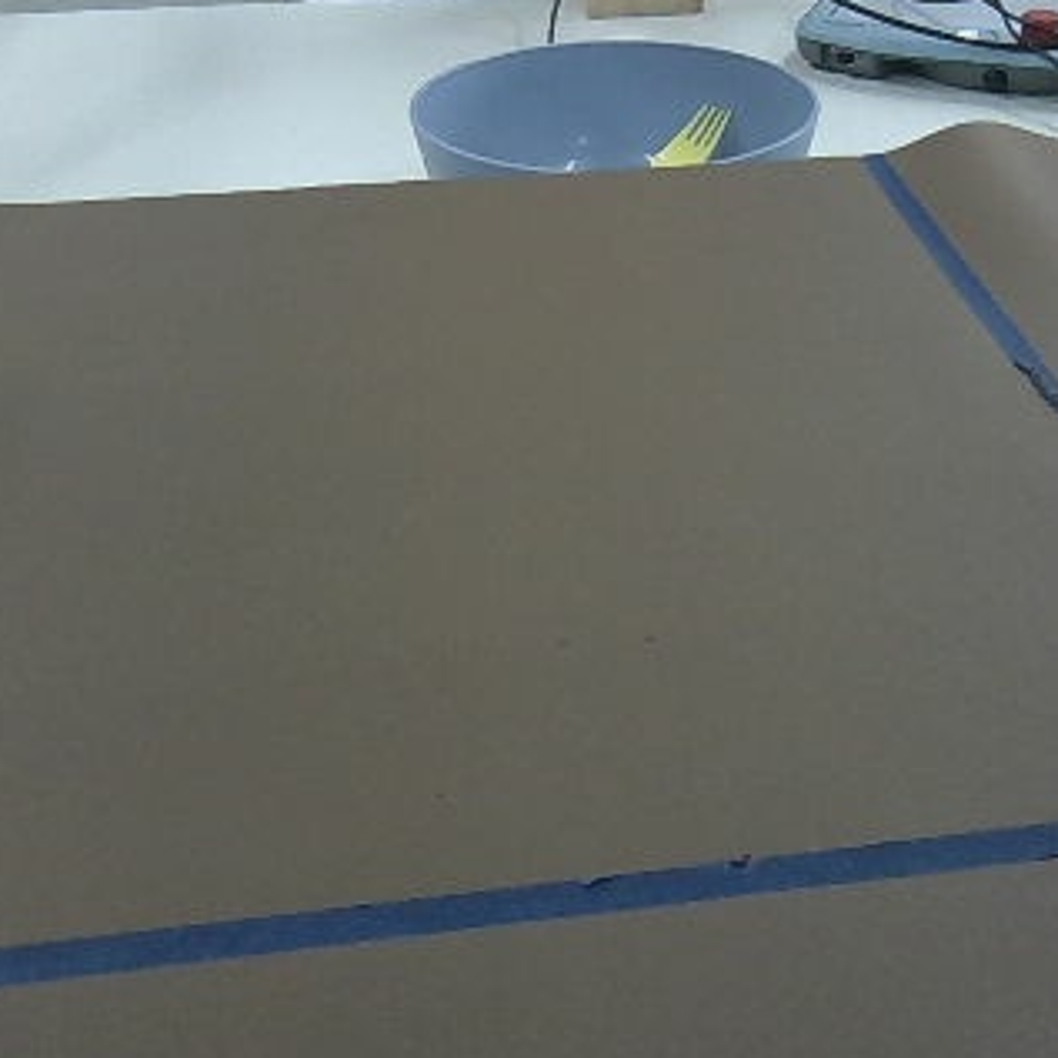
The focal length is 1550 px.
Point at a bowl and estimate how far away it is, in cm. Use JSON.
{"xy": [585, 105], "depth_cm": 81.3}
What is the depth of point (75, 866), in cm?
32.3
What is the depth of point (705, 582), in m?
0.408
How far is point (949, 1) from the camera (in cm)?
111.2
